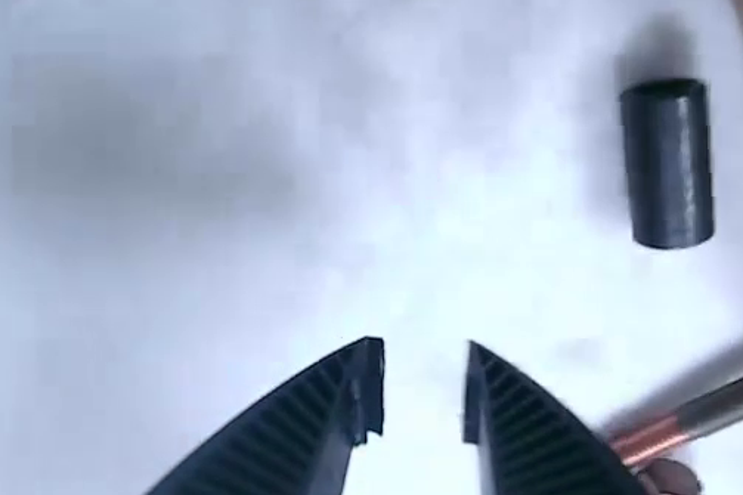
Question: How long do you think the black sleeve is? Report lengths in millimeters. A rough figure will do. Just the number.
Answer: 36

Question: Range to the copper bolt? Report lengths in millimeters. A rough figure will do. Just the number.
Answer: 173

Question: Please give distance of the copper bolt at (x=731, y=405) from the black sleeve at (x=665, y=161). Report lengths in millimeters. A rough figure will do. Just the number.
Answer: 72

